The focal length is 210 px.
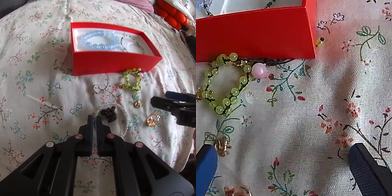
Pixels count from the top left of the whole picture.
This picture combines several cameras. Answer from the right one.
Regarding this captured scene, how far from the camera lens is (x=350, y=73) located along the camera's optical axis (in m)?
0.136

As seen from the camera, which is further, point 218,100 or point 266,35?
point 218,100

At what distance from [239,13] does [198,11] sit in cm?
6.2

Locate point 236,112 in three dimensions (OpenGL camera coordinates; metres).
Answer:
(-0.043, -0.011, -0.149)

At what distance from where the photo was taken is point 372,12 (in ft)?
0.482

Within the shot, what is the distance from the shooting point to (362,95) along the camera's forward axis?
131 millimetres

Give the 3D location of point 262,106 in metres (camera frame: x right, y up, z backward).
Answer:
(-0.022, -0.006, -0.146)

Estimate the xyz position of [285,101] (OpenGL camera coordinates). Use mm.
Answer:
(-6, -2, -143)

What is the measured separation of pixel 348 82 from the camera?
0.443 feet

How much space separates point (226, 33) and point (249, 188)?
0.353ft

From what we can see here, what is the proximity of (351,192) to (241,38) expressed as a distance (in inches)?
4.80

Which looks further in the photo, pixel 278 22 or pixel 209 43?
pixel 209 43

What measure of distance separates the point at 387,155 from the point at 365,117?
29mm

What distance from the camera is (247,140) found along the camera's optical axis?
143mm

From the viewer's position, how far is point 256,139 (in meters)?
0.142

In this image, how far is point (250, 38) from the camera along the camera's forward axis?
125mm

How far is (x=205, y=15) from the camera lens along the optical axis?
137 mm

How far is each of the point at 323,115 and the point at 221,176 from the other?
0.089 m

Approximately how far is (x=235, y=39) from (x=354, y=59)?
82 mm

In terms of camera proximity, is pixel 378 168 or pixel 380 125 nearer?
pixel 378 168

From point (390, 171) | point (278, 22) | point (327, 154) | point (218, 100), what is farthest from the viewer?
point (218, 100)

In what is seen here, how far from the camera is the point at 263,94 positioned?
14.8 centimetres

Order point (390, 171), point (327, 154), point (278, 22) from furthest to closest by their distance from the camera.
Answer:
point (327, 154) → point (278, 22) → point (390, 171)
